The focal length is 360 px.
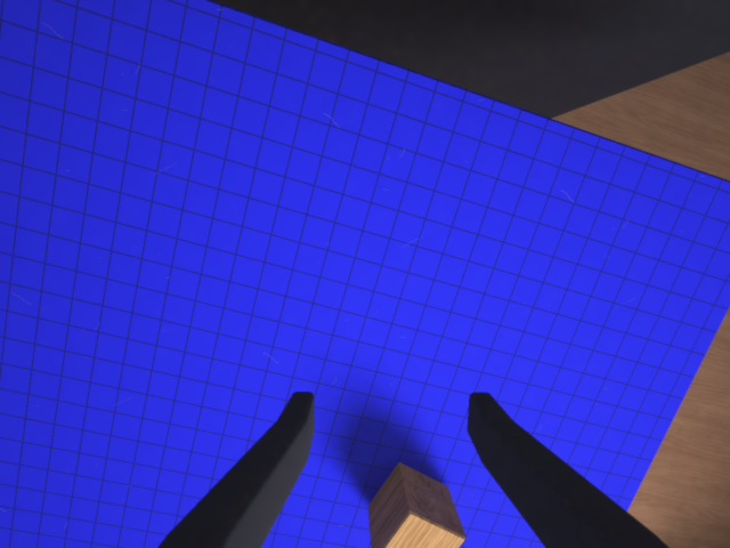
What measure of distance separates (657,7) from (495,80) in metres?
0.29

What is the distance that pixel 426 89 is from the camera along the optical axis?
26.4 cm

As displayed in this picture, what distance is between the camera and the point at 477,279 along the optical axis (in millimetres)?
296

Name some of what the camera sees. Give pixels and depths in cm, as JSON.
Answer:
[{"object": "cube", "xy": [413, 513], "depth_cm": 27.6}]

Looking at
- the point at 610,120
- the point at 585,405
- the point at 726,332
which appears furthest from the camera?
the point at 726,332

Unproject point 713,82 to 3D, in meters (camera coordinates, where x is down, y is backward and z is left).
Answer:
(-0.623, -1.180, -1.137)

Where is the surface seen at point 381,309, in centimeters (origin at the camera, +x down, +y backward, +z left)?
(2.9, -29.7, -1.4)

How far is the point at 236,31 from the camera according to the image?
0.25 meters

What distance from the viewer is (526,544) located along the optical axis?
0.36 m

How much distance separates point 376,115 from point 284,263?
0.13 meters

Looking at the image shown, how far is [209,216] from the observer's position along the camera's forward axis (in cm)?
27.3

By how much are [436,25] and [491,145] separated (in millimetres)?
347

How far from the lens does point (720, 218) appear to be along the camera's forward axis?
299 mm

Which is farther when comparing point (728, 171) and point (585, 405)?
point (728, 171)

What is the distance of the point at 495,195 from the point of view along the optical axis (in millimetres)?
283

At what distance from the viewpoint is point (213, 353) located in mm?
295

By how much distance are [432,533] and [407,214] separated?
24.8cm

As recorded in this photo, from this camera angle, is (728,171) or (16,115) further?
(728,171)
